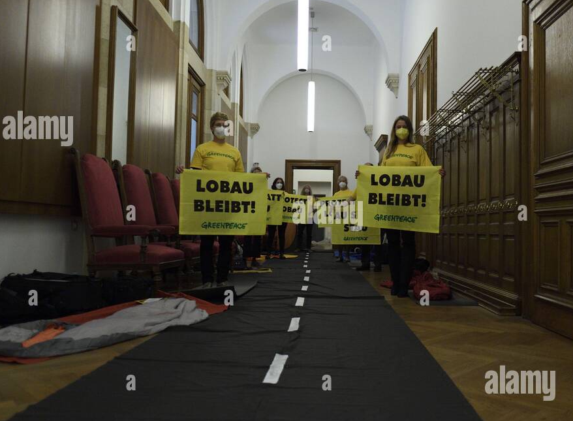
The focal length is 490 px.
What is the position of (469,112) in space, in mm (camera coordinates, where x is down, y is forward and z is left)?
(-1064, 5232, -2001)

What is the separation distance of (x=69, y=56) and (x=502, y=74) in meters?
3.77

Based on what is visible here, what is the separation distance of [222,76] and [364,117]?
727 cm

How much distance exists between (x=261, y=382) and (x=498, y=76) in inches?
138

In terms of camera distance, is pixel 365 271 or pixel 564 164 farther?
pixel 365 271

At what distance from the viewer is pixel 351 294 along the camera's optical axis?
470cm

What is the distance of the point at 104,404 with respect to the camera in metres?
1.70

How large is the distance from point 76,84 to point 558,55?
158 inches

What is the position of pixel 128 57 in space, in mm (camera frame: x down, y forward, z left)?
(-1813, 6149, 1868)

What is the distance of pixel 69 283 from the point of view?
11.2 feet

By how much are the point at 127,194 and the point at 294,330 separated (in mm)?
2966

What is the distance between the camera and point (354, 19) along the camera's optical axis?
14.1 m

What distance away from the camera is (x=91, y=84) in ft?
16.5

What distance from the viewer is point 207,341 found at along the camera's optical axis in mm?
2686

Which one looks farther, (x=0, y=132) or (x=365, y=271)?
(x=365, y=271)

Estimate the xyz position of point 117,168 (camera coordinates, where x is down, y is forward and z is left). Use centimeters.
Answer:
(-42, 519, 172)

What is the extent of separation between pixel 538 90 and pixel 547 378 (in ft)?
7.48

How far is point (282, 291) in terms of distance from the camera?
4.88 meters

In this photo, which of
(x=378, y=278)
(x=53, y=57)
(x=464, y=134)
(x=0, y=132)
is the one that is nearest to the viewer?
(x=0, y=132)

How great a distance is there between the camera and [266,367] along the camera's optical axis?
84.8 inches

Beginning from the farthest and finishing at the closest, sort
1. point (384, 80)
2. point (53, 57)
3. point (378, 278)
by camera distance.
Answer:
point (384, 80) > point (378, 278) > point (53, 57)

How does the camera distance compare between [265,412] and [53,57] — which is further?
[53,57]

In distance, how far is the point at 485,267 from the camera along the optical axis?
15.1 feet
